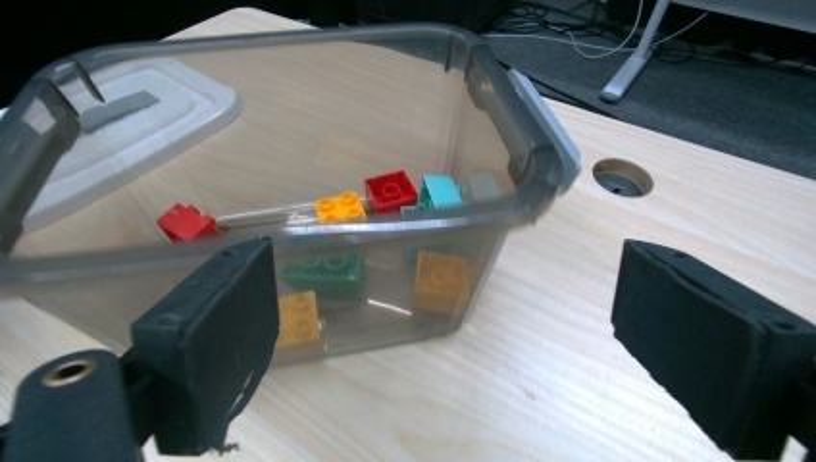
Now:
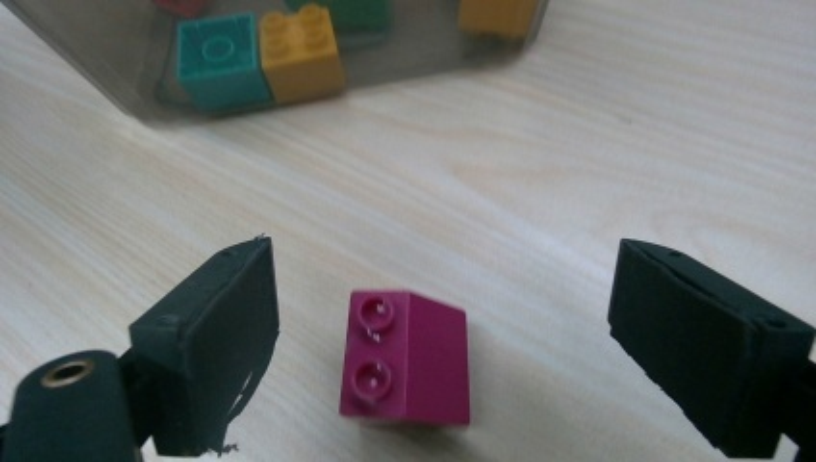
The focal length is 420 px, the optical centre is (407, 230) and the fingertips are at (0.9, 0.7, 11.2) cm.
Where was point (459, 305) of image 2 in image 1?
out of view
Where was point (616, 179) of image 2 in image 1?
[520, 455]
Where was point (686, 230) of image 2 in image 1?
out of view
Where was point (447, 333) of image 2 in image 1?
out of view
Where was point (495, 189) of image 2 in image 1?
[430, 459]
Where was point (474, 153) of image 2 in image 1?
[417, 421]
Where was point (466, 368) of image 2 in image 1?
out of view
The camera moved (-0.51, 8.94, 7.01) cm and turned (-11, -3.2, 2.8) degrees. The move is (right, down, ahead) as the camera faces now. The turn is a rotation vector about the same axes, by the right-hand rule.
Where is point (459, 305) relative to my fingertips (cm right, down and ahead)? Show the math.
Match in image 1: out of view, so can't triangulate
Depth by eye ≈ 13.9 cm
Right of the camera = (x - centre x) × depth / focal length = (459 - 407) × 13.9 / 420 = 1.7 cm
Down from the camera = (y - centre y) × depth / focal length = (305 - 230) × 13.9 / 420 = 2.5 cm
From the fingertips = (right, down, depth) - fingertips = (1.7, 2.5, 13.9) - (0.9, 0.7, 11.2) = (0.8, 1.8, 2.7) cm
Would the fingertips close on that exact spot? no
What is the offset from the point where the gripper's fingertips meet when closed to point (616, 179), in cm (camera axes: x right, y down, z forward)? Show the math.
Match in image 1: (520, 455)
Lens distortion: small
Without the rotation = (520, 455) rotated by (11, 3.2, -2.8) degrees = (544, 357)
Shift in y = 357 - 179 = 178 px
Pixels from centre = 357 - 230 = 127 px
Depth = (focal length × move down - pixels from centre × move ahead) / shift = (420 × 8.94 - 127 × 7.01) / 178 = (3754.8 - 890.27) / 178 = 2864.53 / 178 = 16.1 cm
Right of the camera = (x - centre x) × depth / focal length = (616 - 407) × 16.1 / 420 = 8.0 cm
Down from the camera = (y - centre y) × depth / focal length = (179 - 230) × 16.1 / 420 = -2.0 cm
From the fingertips = (right, down, depth) - fingertips = (8.0, -2.0, 16.1) - (0.9, 0.7, 11.2) = (7.1, -2.7, 4.9) cm
Would the fingertips close on that exact spot? no
